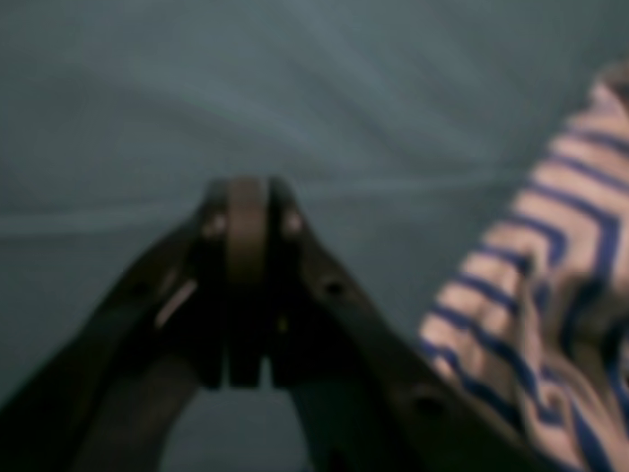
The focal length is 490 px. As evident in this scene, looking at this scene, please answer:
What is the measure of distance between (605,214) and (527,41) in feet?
0.331

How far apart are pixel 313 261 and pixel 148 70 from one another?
0.187m

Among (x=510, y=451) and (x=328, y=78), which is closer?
(x=510, y=451)

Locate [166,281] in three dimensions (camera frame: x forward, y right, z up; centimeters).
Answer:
(8.4, -2.6, -0.8)

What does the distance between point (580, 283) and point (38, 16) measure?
0.269 meters

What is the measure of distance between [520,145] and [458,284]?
3.10 inches

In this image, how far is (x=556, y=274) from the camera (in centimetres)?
16.9

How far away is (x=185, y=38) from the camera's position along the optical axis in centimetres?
24.3

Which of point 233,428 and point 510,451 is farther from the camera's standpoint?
point 233,428

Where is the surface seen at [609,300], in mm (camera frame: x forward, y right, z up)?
(164, 90, -20)

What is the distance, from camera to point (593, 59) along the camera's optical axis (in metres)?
0.264

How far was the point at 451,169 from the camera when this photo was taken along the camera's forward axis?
240mm

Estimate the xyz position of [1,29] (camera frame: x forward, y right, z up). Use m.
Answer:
(0.233, -0.160, 0.107)

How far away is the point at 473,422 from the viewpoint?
64 mm

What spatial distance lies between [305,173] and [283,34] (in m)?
0.075

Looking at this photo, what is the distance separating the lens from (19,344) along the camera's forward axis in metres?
0.196

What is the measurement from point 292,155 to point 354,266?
60 millimetres

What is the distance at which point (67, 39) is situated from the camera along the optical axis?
23.6 cm

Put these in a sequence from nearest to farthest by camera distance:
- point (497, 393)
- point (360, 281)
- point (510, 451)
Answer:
1. point (510, 451)
2. point (497, 393)
3. point (360, 281)

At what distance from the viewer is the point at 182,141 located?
22.9 cm

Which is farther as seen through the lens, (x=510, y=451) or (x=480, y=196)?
(x=480, y=196)

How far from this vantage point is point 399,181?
236 millimetres

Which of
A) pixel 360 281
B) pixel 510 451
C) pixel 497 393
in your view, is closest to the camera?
pixel 510 451
